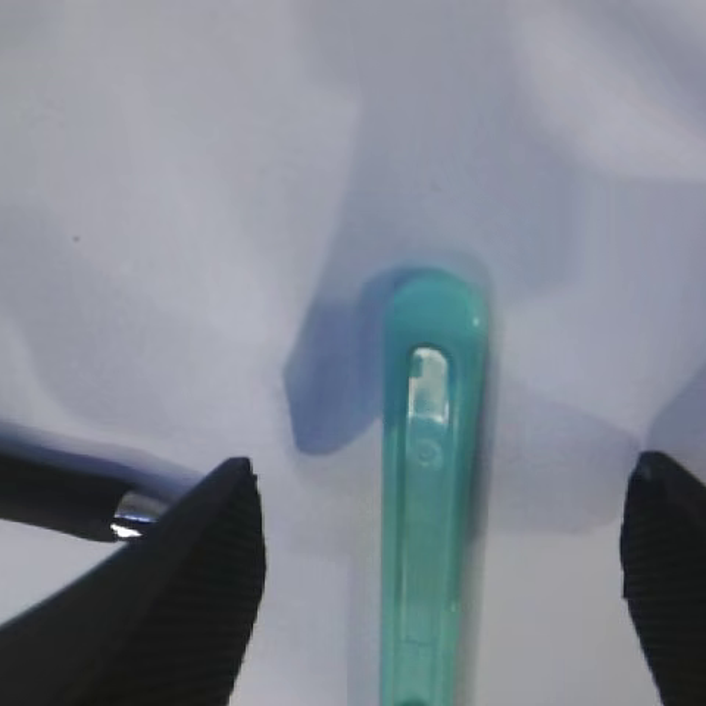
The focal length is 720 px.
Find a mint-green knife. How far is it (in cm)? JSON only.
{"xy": [436, 319], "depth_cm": 10.7}
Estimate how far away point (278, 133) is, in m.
0.102
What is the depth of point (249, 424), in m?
0.130
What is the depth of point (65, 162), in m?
0.109
